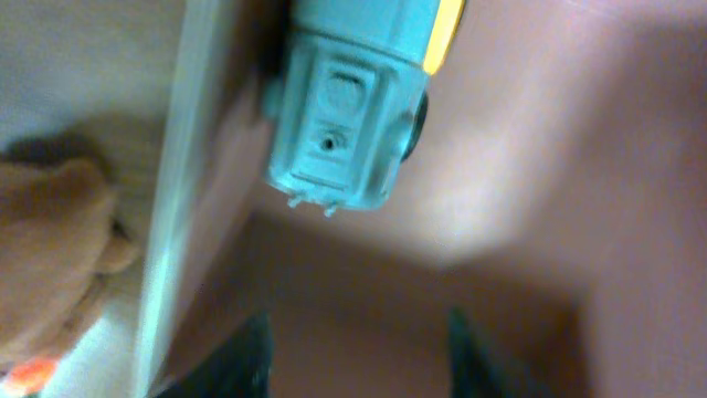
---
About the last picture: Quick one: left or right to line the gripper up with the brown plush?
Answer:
Left.
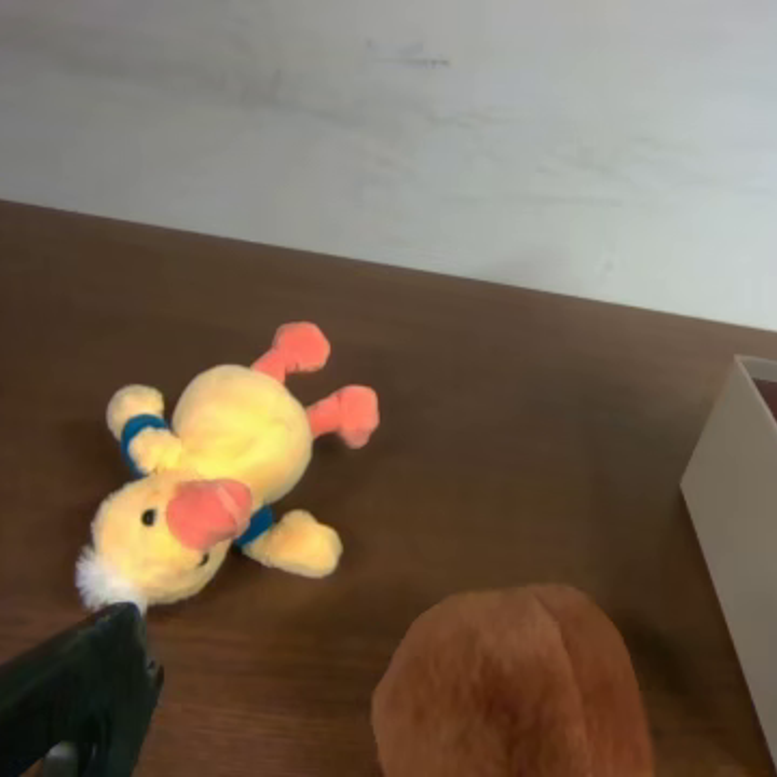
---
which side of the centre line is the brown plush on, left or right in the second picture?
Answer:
Right.
